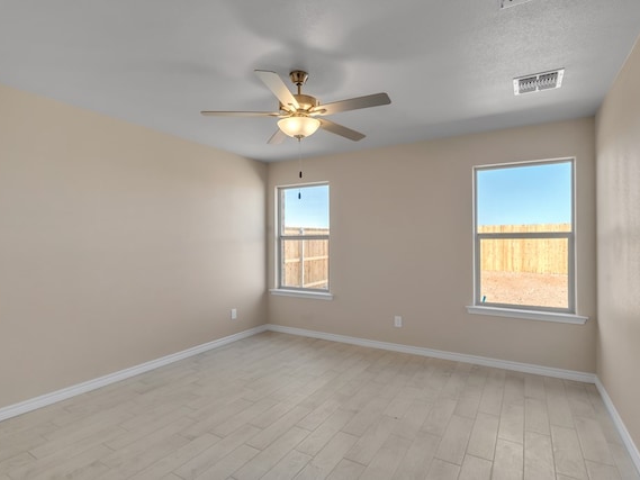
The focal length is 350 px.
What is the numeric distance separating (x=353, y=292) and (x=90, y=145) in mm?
3214

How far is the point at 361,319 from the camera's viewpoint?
4.47m

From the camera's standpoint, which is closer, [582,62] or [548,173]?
[582,62]

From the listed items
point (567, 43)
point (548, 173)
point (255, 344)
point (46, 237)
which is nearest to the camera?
point (567, 43)

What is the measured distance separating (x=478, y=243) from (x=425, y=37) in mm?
2447

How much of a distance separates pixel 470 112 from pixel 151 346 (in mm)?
3872

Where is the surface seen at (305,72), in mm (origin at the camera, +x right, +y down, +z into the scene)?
(-98, -1132, 2379)

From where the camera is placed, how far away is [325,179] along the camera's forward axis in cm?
475

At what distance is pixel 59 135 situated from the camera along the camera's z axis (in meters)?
2.97

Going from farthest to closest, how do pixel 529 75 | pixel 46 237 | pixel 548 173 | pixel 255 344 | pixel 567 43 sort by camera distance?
pixel 255 344, pixel 548 173, pixel 46 237, pixel 529 75, pixel 567 43

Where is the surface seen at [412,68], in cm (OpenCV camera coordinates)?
(62, -115, 235)

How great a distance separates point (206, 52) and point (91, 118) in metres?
1.69

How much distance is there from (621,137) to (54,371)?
461 cm

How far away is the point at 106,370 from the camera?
3.28m

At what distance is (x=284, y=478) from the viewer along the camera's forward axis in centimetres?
198

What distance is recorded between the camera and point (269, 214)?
5219 mm

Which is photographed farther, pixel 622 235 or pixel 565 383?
pixel 565 383

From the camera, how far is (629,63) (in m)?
2.15

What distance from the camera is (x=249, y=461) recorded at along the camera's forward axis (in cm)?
213

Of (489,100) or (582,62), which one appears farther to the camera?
(489,100)

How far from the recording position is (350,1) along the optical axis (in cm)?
171

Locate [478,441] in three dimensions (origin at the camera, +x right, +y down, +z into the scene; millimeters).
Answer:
(1054, 1336, 2323)

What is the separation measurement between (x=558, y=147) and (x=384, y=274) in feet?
7.27
